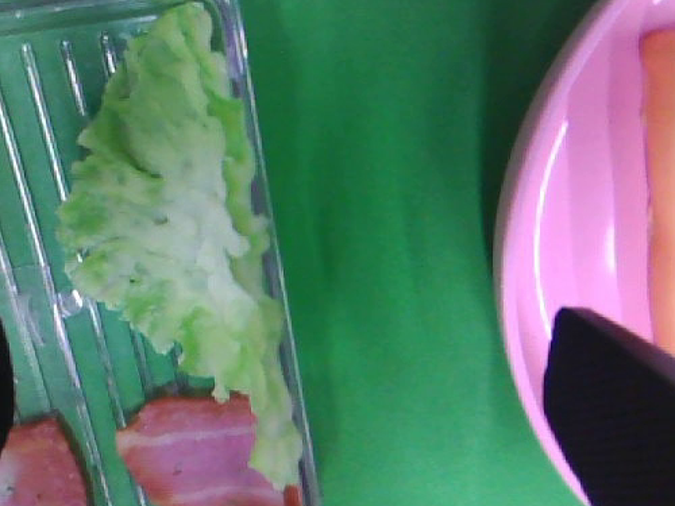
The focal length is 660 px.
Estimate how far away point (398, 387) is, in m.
0.21
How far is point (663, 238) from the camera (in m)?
0.18
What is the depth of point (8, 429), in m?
0.12
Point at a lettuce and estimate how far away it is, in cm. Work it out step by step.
Location: (165, 232)
Endpoints: (69, 275), (267, 239)
Size in the image = √((267 - 69)² + (275 - 239)²) = 201 px
Actual size ≈ 6.0 cm
Depth = focal length × actual size / size in the image = 660 × 6.0 / 201 = 19.7 cm
